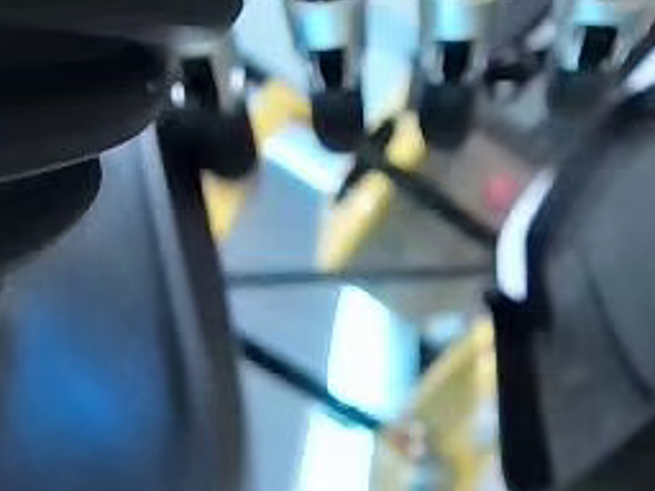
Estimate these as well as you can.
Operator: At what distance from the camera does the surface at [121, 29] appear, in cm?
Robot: Estimated at 6.1 centimetres.
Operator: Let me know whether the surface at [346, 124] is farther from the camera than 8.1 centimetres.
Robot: yep
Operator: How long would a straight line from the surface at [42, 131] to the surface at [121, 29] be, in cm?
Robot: roughly 1.3 centimetres
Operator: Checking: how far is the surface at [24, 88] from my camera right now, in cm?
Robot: About 6.5 centimetres from the camera.
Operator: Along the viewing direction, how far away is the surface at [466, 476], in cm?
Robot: Around 98.7 centimetres.
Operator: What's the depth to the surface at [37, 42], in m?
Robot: It's roughly 0.064 metres from the lens.
